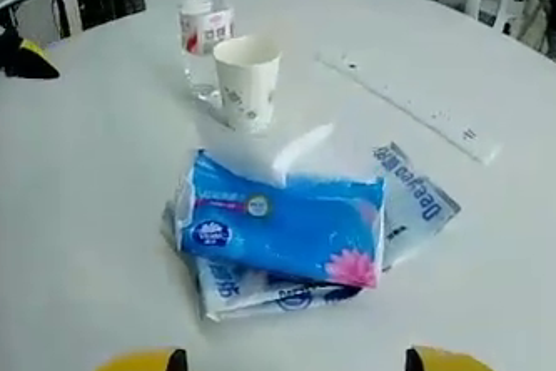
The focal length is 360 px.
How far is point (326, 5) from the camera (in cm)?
75.4
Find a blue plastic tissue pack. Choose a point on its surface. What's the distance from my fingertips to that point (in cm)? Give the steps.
Where the fingertips would meet: at (316, 340), depth ≈ 12.8 cm
Blue plastic tissue pack: at (309, 229), depth ≈ 23.4 cm
Forward = object depth - fingertip depth = 23.4 - 12.8 = 10.6 cm
Right of the fingertips ≈ 0.4 cm
Down from the fingertips ≈ -3.3 cm
Distance = √(forward² + right² + down²) = √(10.6² + 0.4² + (-3.3)²) = 11.1 cm
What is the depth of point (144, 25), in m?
0.66
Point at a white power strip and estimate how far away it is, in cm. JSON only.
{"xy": [428, 112], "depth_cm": 43.2}
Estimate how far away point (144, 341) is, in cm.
22.3
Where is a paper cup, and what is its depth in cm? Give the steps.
Location: (252, 96)
Edges: (219, 84), (276, 84)
Size in the image = 276 - 219 = 57 px
Real size ≈ 5.8 cm
Distance = focal length × real size / size in the image = 360 × 5.8 / 57 = 36.6 cm
